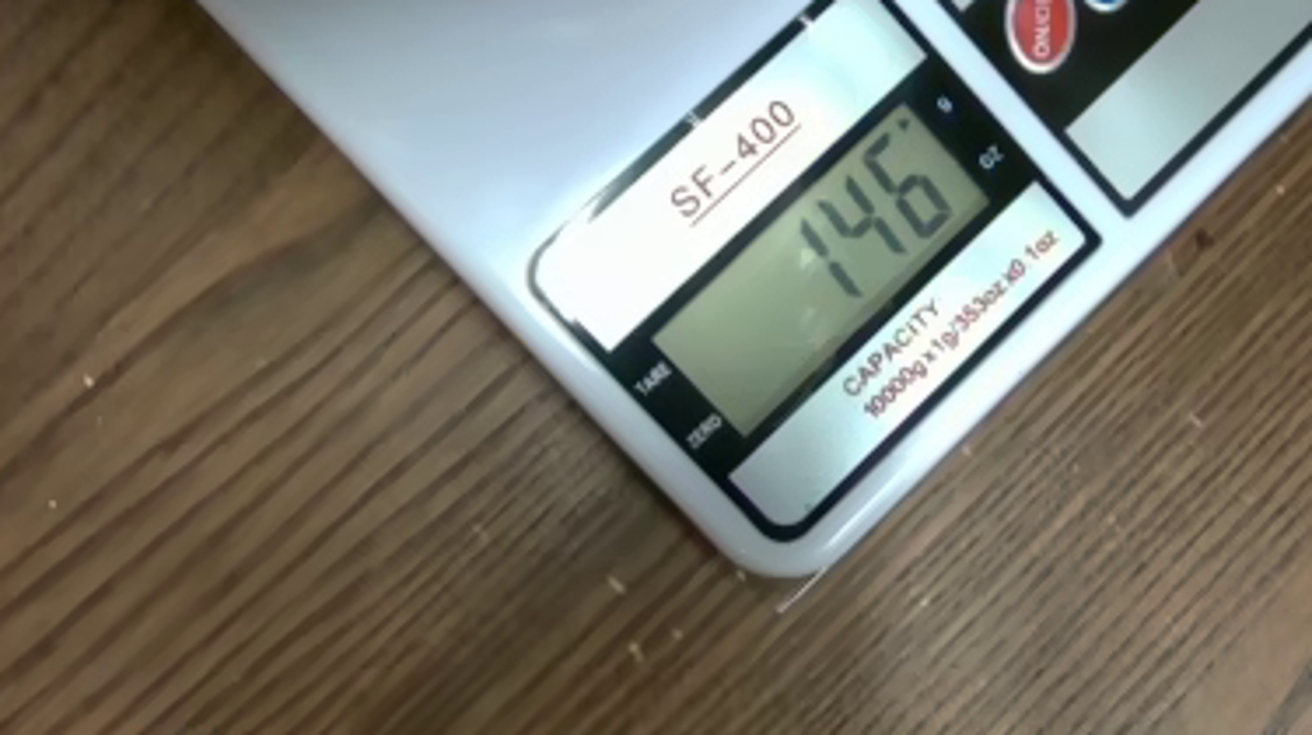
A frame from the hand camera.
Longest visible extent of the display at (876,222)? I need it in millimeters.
51 millimeters.
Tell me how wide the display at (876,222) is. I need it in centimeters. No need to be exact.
2 centimeters.
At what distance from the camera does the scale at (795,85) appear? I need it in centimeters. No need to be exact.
17 centimeters.
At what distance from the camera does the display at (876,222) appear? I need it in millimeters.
168 millimeters.
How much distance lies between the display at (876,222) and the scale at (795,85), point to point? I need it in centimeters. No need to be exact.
2 centimeters.
